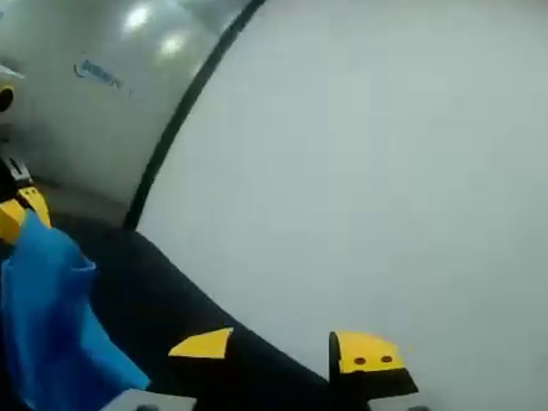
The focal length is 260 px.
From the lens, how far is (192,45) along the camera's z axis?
3.382 ft

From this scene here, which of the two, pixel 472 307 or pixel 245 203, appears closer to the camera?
pixel 472 307

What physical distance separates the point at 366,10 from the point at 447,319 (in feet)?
3.48

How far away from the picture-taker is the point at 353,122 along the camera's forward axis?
684mm

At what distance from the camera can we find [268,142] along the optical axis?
0.82 meters

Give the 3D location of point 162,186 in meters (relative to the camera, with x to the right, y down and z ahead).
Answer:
(-0.483, -0.085, 1.071)

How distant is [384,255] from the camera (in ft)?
1.83

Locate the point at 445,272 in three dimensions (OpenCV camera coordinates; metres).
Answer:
(0.371, 0.144, 0.473)

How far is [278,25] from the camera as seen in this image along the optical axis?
0.99 meters

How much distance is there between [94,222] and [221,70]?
0.86 meters

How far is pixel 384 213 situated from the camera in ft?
1.91

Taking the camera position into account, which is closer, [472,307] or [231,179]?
[472,307]

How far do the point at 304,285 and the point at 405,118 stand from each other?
1.669 feet

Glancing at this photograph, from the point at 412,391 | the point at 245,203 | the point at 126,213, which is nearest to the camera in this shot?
the point at 412,391

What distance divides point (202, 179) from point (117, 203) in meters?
0.47

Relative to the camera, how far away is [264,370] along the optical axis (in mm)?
492

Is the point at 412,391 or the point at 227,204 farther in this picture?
the point at 227,204

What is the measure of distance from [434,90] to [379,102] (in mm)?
167

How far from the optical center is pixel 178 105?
1113mm

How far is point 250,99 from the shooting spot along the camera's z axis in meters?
0.92

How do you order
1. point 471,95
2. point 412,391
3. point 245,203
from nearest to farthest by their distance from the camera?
1. point 412,391
2. point 471,95
3. point 245,203

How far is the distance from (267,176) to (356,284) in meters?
0.41

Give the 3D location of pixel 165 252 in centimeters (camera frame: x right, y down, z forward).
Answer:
(-42.5, 17.9, 95.5)
